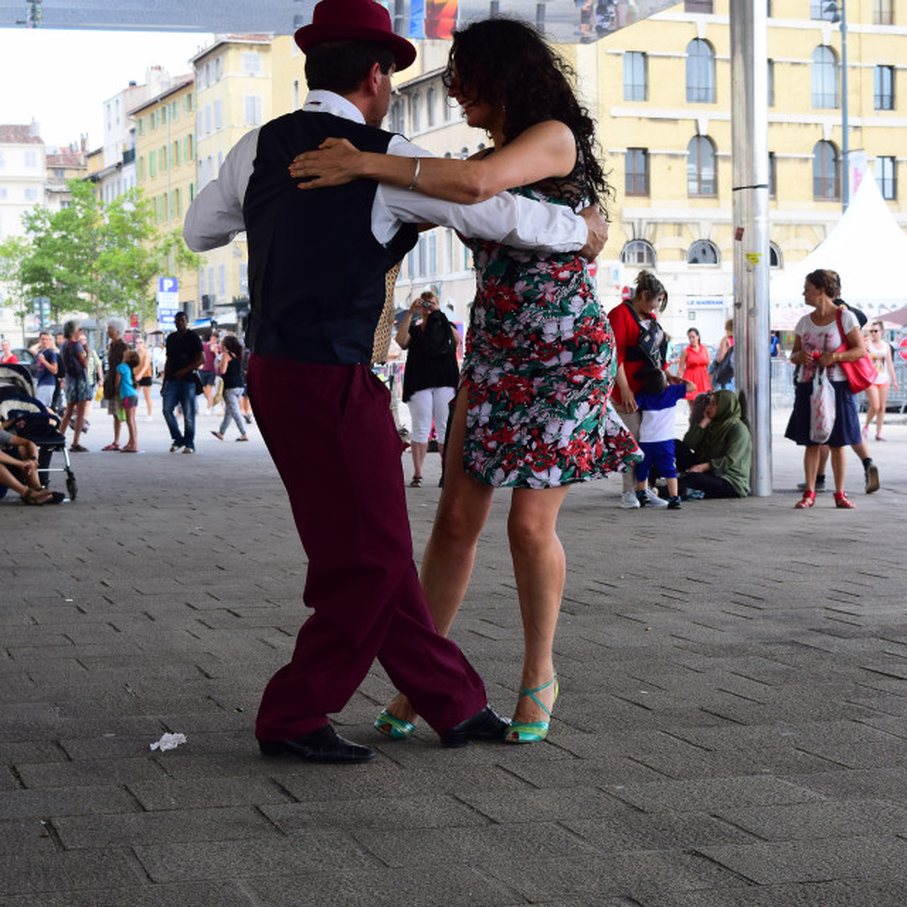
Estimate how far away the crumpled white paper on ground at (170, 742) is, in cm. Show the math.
Endpoints: (149, 746), (186, 737)
Actual size ~ 10.2 cm
Size in pixels = sqrt((186 - 149)**2 + (746 - 737)**2) = 38 px
Focal length ~ 1630 px
Distance from the camera = focal length * actual size / size in pixels = 1630 * 10.2 / 38 = 437.5 cm
